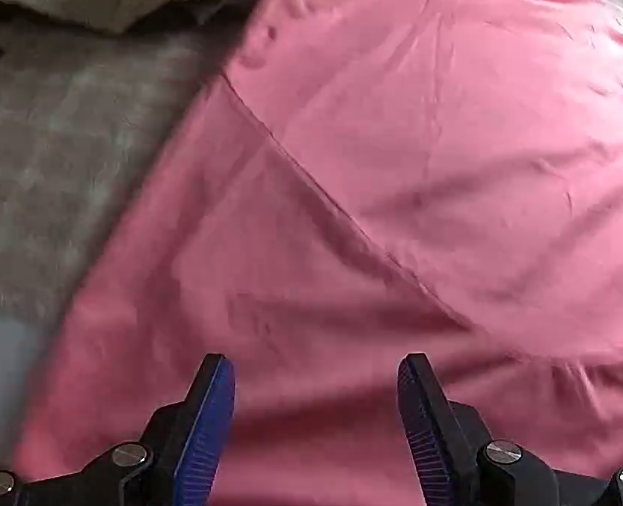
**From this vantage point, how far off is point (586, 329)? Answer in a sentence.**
That's 24.3cm.

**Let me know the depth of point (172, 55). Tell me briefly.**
Roughly 28.9cm from the viewpoint.

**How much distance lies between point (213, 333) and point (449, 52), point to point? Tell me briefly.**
About 28.7cm apart.

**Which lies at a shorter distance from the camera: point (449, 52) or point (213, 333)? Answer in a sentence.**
It's point (213, 333).

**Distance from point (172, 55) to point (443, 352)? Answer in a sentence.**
I get 25.8cm.

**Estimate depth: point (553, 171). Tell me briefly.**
Maybe 31.0cm.

